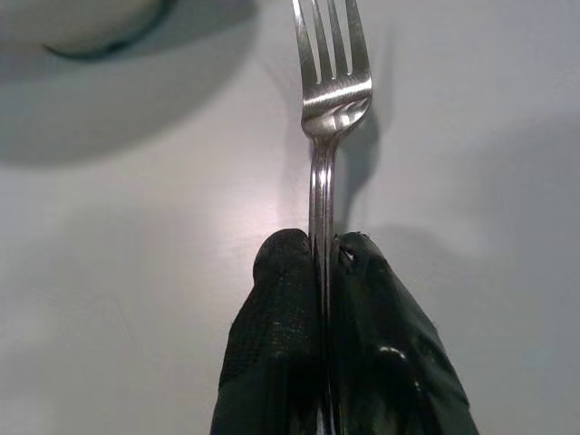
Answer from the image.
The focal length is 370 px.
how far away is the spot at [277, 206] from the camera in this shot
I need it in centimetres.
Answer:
about 12.6 cm
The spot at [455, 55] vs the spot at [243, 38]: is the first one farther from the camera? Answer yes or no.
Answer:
no
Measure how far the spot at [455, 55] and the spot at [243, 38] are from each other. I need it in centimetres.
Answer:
about 9.3 cm
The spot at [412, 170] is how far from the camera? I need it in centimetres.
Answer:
about 12.5 cm
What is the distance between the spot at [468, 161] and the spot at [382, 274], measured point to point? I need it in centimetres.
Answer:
about 7.3 cm
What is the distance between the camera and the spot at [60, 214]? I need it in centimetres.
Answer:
about 14.1 cm
